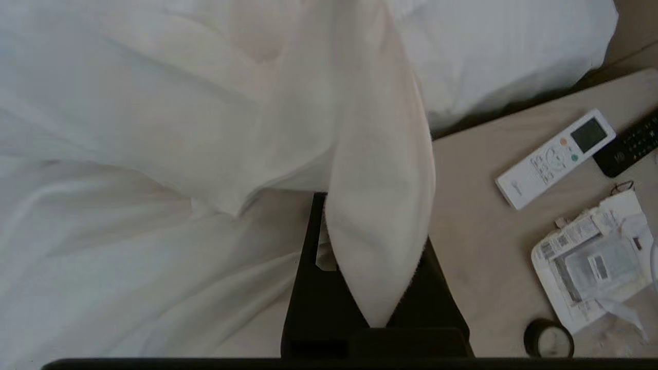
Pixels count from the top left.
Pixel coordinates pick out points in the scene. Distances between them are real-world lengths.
Question: How far is the point at (462, 119) located from the point at (452, 52)?
Answer: 10.2 cm

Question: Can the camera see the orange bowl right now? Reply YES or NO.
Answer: NO

Question: From where this photo was taken, how far away is the point at (597, 235)?
Answer: 48.0 cm

Question: Distance of the bedside ledge near (478, 230) relative to the point at (636, 123)?
Answer: 34.3 cm

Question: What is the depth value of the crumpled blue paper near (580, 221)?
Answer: Not in the image

